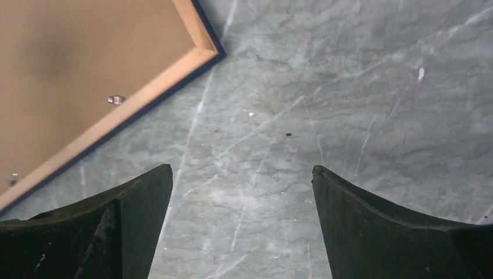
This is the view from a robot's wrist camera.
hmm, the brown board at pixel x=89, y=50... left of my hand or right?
Left.

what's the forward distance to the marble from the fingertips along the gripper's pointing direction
0.076 m.

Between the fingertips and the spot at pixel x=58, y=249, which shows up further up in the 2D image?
The fingertips.

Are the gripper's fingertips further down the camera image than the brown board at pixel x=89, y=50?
Yes.

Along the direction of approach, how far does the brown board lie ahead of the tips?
0.151 m.

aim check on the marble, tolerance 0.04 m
No.

